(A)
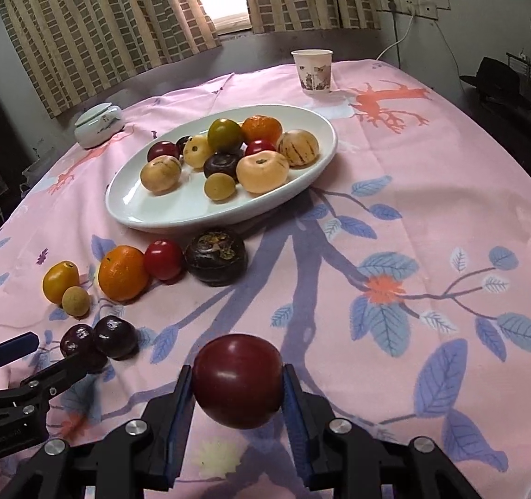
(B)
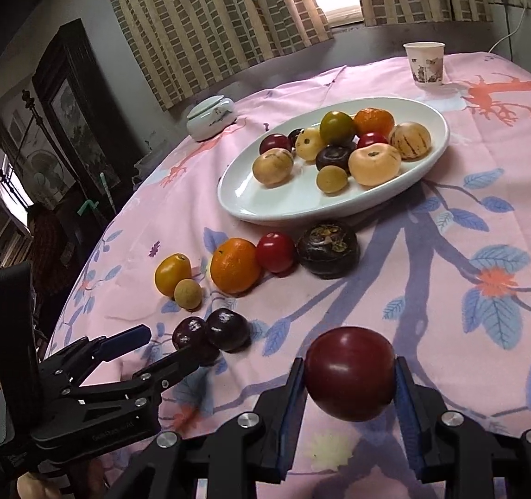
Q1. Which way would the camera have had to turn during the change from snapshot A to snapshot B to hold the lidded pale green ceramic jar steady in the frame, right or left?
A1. right

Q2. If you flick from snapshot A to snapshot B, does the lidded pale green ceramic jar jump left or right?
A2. right

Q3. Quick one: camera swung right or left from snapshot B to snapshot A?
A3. right

